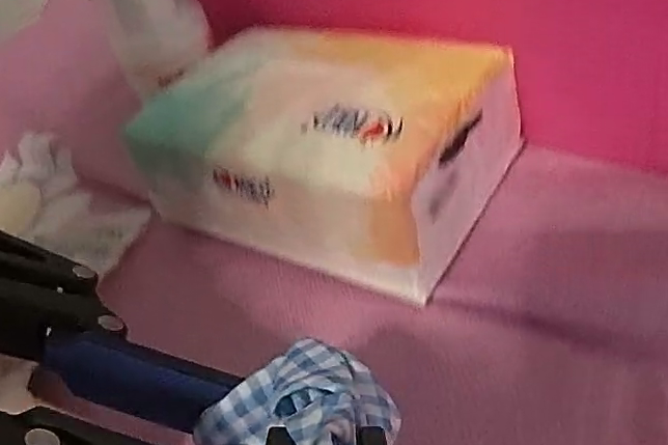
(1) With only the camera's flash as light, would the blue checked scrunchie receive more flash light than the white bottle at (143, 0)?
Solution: yes
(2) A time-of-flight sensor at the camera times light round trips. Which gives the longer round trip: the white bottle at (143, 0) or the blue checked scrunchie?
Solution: the white bottle
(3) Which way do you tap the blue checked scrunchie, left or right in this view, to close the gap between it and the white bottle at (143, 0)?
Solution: left
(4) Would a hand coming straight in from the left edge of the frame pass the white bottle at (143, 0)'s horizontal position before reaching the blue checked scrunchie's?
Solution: yes
